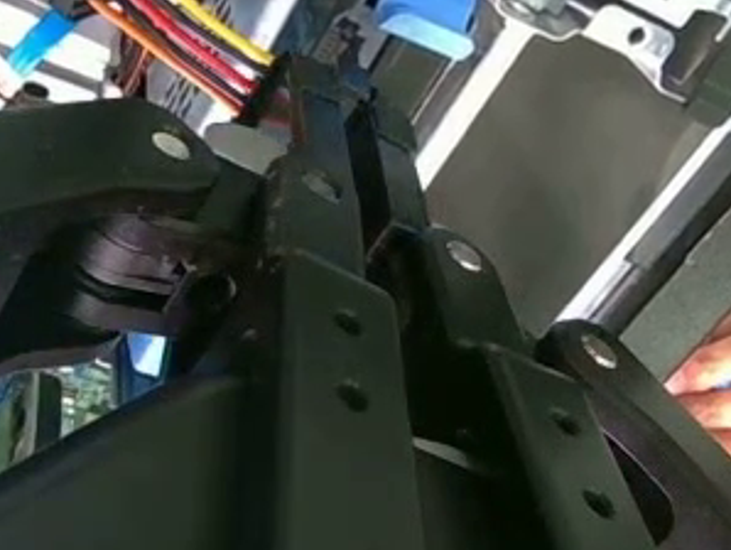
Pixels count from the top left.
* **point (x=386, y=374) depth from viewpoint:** 0.089 metres
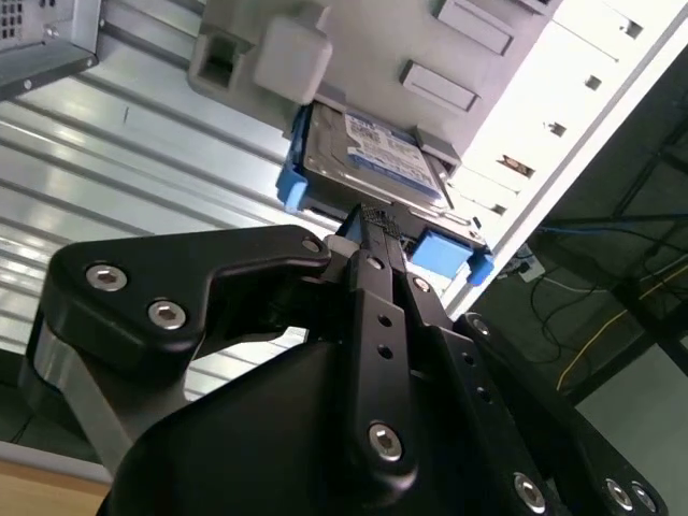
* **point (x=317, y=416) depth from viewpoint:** 0.072 metres
